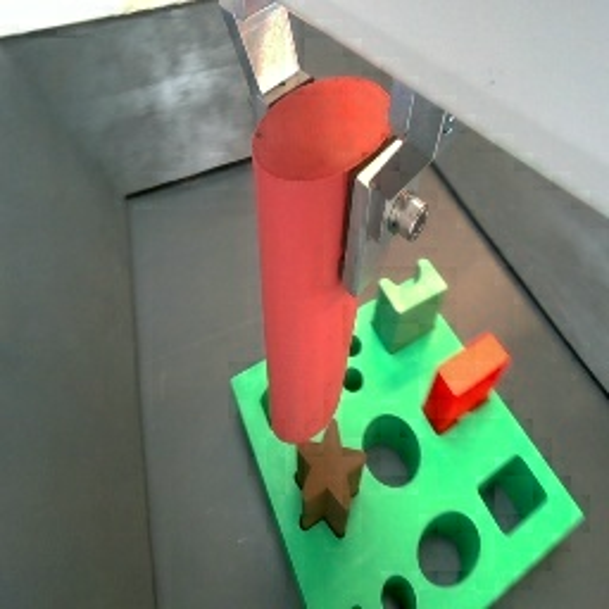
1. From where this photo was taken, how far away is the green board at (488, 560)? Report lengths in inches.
11.5in
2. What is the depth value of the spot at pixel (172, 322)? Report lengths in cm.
47.7cm
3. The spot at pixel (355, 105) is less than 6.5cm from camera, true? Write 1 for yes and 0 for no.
0
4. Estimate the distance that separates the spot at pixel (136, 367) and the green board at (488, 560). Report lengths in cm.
38.8cm
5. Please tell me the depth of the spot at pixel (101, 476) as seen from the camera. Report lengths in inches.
13.4in
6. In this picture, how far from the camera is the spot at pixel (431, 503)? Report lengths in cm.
31.5cm
